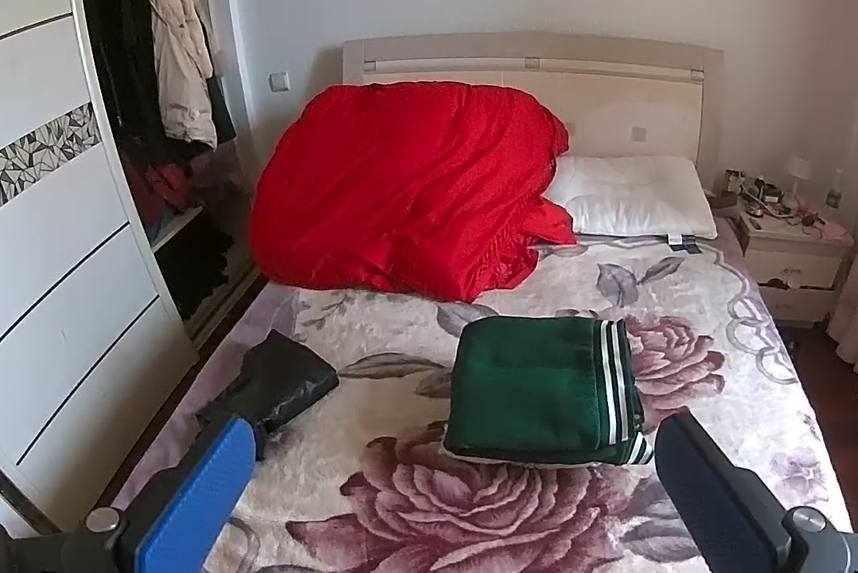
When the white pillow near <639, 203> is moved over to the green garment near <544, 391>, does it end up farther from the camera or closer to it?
closer
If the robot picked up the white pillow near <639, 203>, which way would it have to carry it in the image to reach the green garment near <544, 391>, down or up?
down
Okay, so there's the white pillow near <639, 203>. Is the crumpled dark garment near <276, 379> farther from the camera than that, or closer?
closer
